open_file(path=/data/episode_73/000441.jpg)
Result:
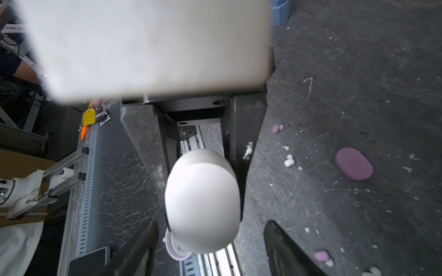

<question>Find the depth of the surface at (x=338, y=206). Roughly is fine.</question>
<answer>30 cm</answer>
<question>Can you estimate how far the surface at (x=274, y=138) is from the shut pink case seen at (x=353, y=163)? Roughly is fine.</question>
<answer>16 cm</answer>
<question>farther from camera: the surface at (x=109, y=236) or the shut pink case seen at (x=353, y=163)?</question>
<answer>the surface at (x=109, y=236)</answer>
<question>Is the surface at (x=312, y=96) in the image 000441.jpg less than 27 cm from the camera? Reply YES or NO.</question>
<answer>NO</answer>
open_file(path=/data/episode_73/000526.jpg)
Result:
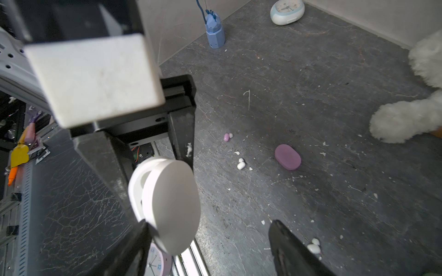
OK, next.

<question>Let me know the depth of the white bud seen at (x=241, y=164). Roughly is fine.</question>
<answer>39 cm</answer>
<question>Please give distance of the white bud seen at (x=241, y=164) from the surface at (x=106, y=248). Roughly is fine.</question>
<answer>40 cm</answer>
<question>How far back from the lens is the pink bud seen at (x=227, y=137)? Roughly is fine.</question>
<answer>43 cm</answer>
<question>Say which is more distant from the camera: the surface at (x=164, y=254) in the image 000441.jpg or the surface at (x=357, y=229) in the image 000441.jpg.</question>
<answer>the surface at (x=164, y=254) in the image 000441.jpg</answer>
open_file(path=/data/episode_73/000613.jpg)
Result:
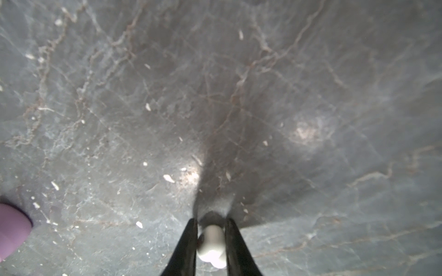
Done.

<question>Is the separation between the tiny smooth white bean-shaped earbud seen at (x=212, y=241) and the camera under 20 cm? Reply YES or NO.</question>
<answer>YES</answer>
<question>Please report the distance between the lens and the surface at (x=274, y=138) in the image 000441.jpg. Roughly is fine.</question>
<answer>39 cm</answer>
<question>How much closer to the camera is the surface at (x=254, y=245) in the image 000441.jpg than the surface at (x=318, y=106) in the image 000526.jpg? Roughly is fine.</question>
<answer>8 cm</answer>
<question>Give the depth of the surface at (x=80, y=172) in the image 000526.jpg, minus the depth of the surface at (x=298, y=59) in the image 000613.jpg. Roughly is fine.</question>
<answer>46 cm</answer>
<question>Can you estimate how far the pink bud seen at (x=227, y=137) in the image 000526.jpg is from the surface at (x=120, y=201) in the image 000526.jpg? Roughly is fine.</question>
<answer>34 cm</answer>
